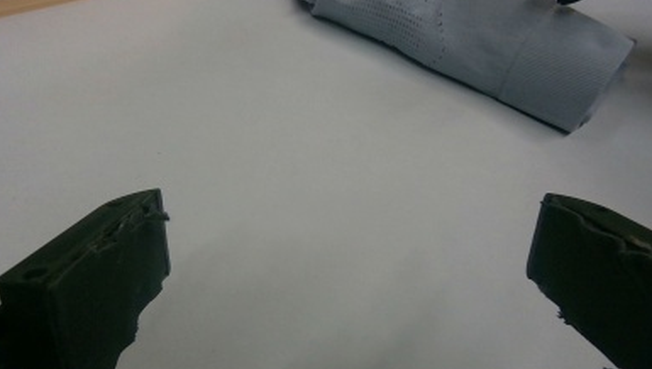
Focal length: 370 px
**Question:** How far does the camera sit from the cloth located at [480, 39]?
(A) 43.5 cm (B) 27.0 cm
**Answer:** B

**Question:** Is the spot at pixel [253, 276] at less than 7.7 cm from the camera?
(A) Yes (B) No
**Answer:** B

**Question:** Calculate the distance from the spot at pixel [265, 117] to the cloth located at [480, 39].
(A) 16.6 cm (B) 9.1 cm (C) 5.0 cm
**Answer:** A

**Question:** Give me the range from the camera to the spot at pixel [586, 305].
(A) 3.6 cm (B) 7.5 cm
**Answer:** B

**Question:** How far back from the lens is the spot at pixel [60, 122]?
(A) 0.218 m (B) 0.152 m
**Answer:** A

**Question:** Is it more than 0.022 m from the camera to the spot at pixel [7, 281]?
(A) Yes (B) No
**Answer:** A

